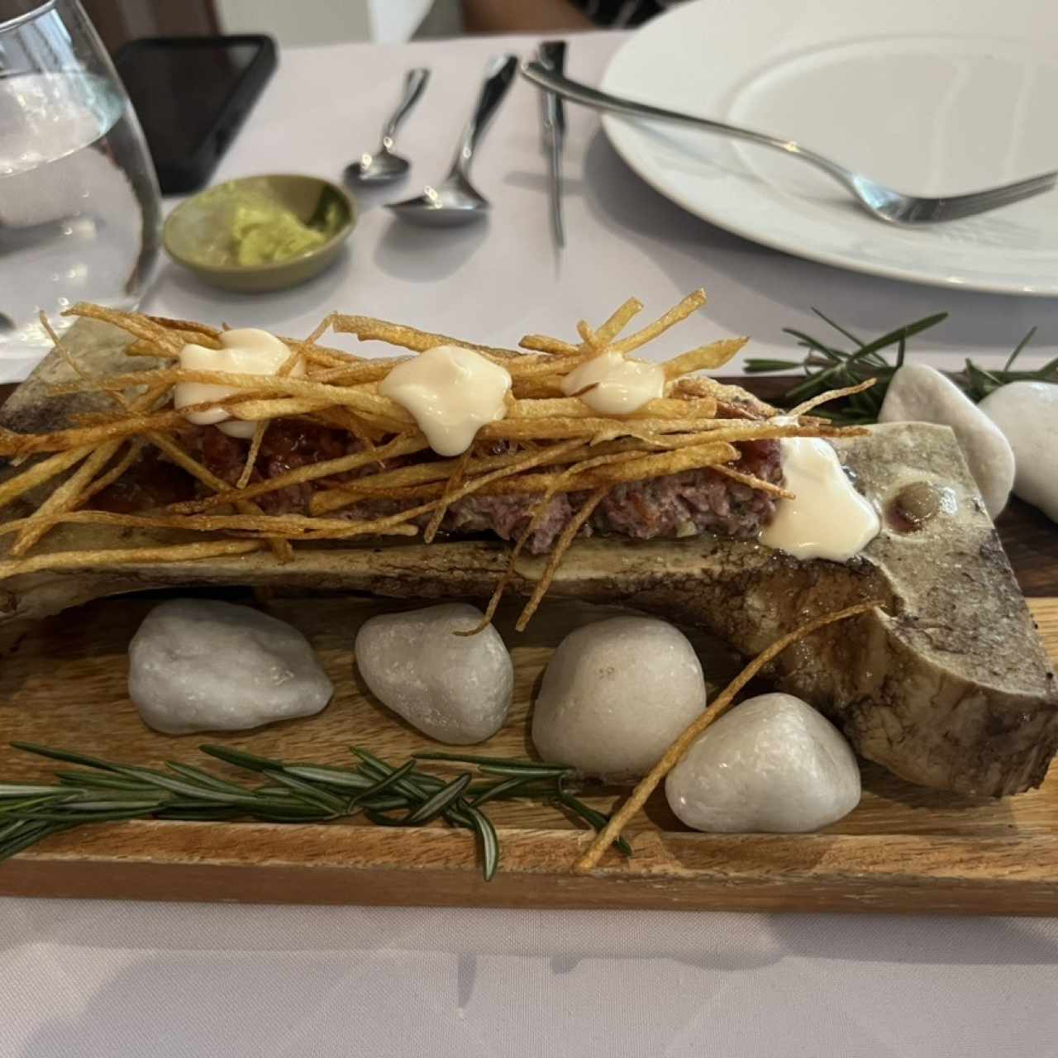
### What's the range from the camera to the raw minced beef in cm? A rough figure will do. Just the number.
35

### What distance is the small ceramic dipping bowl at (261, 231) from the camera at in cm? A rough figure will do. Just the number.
48

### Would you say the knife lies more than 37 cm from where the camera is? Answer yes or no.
Yes

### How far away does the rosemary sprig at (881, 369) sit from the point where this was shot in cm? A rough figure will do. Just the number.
41

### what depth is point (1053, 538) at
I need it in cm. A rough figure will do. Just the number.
39

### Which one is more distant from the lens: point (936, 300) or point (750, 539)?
point (936, 300)

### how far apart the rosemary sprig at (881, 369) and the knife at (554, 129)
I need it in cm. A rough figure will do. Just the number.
19

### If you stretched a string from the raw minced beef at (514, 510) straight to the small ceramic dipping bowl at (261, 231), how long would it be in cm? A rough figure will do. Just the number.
19

